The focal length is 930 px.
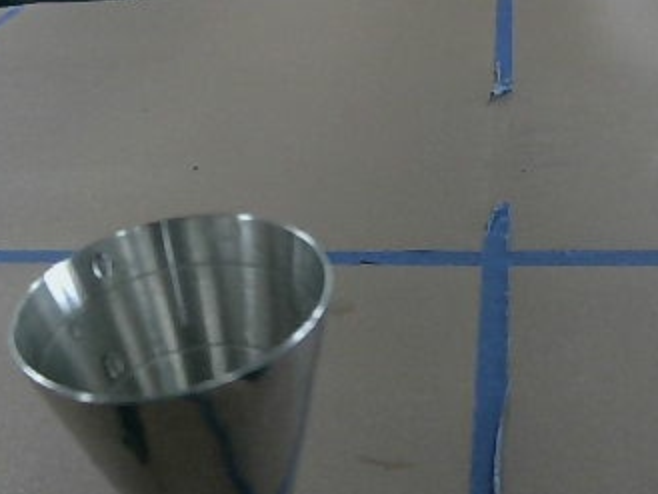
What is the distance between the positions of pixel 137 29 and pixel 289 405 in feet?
1.917

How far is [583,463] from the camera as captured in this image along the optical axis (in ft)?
0.859

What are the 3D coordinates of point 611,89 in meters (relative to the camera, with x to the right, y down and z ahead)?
(0.143, -0.080, 0.478)

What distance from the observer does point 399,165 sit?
0.431 metres

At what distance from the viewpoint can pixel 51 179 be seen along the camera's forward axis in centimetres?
46.1

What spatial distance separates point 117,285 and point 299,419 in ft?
0.127

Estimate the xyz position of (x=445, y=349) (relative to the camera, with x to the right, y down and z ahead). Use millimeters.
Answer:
(38, 33, 311)

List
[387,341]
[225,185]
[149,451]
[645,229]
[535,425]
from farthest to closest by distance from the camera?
[225,185], [645,229], [387,341], [535,425], [149,451]

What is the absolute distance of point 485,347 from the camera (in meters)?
0.309

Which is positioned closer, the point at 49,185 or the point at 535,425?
the point at 535,425

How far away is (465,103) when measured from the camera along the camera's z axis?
485mm

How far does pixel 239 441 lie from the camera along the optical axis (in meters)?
0.127

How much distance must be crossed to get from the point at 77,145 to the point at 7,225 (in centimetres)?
8.7

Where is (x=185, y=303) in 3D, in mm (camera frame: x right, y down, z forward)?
(-24, 9, 156)

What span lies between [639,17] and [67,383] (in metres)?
0.505

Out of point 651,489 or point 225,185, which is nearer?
point 651,489

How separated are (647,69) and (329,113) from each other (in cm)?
16.8

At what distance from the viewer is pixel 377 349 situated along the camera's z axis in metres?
0.314

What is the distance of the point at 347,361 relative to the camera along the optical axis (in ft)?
1.016

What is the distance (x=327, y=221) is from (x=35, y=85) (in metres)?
0.291

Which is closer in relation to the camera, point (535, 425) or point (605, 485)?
point (605, 485)

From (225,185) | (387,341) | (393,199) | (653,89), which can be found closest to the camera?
(387,341)

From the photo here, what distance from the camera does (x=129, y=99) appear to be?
54.8 cm
